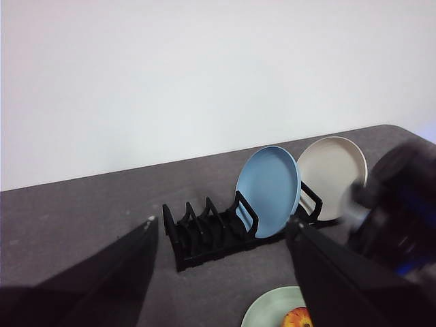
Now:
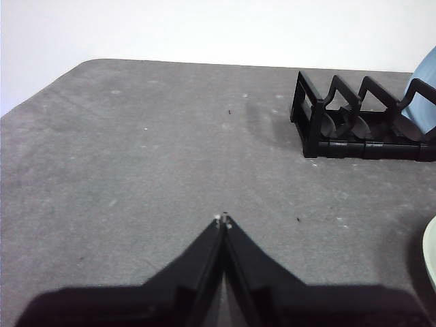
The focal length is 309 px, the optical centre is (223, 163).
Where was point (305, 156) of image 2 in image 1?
[178, 271]
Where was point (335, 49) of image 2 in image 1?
[190, 144]
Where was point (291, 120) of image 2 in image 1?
[166, 234]
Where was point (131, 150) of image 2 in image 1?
hidden
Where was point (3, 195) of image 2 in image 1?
out of view
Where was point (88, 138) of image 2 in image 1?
hidden
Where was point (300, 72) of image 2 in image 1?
[163, 203]
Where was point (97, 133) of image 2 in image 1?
hidden
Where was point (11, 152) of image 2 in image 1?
out of view
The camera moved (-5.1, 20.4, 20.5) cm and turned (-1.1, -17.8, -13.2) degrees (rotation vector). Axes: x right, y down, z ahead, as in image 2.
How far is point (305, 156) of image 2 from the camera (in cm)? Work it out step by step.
Same point in image 1: (178, 271)
Lens distortion: small
Corrected for the turn = (178, 271) rotated by (1.1, 17.8, 13.2) degrees = (251, 262)
Disparity in y = 262 − 156 = 106 px
Pixels from centre = 262 − 163 = 99 px
Depth = (focal length × move down − pixels from centre × move ahead) / disparity = (309 × 20.4 − 99 × 20.5) / 106 = (6303.6 − 2029.5) / 106 = 4274.1 / 106 = 40.3 cm
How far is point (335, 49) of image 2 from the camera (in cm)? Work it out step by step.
Same point in image 1: (190, 144)
Lens distortion: small
Corrected for the turn = (190, 144) rotated by (1.1, 17.8, 13.2) degrees = (292, 142)
Disparity in y = 142 − 49 = 93 px
Pixels from centre = 142 − 163 = -21 px
Depth = (focal length × move down − pixels from centre × move ahead) / disparity = (309 × 20.4 − (-21) × 20.5) / 93 = (6303.6 − (-430.5)) / 93 = 6734.1 / 93 = 72.4 cm
